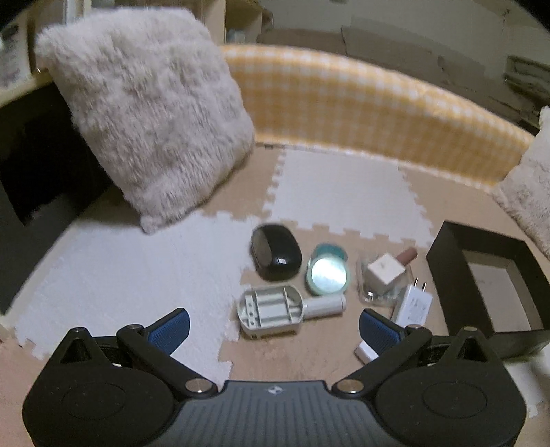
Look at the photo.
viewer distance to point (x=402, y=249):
34.2 centimeters
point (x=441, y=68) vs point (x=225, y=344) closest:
point (x=225, y=344)
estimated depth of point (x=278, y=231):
31.1 centimeters
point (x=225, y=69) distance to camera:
38.9 centimeters
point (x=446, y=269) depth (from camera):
26.0 centimeters
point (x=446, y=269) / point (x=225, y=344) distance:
26.6 centimeters
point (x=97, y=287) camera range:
26.3 centimeters
